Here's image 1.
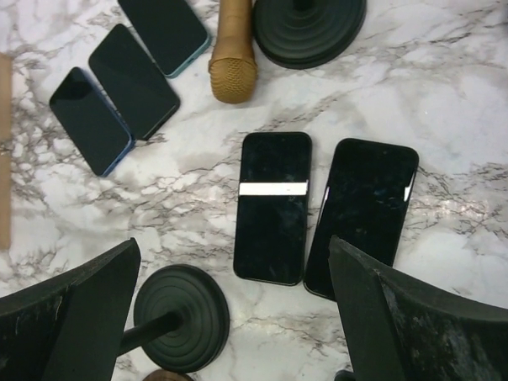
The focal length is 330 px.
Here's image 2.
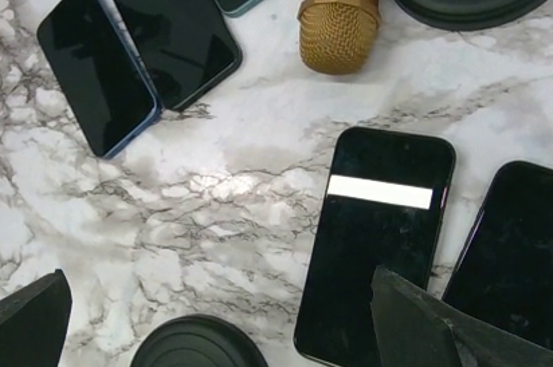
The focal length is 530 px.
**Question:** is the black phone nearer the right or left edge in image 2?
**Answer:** right

